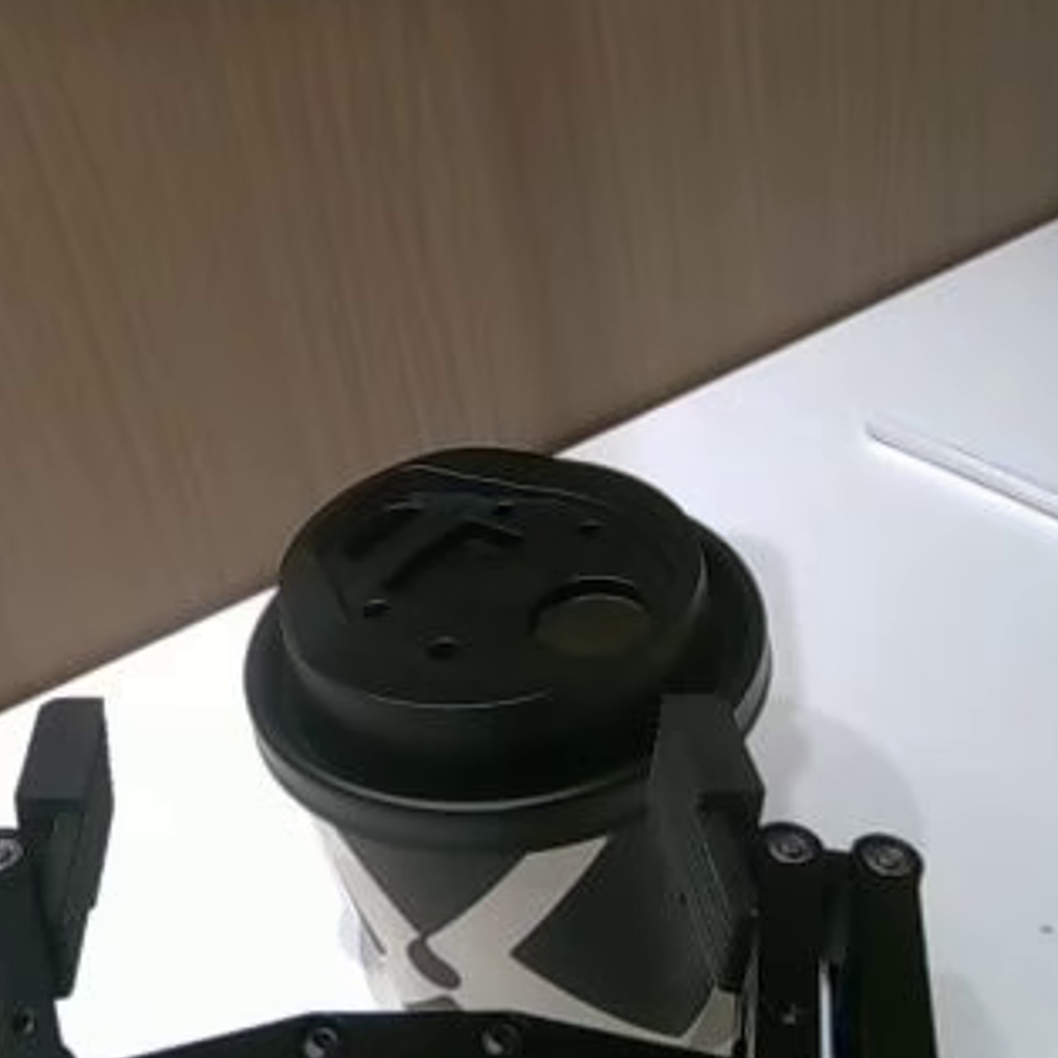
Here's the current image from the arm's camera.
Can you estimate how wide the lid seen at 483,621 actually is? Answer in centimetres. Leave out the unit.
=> 8.6
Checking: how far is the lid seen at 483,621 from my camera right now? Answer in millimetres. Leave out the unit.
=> 205
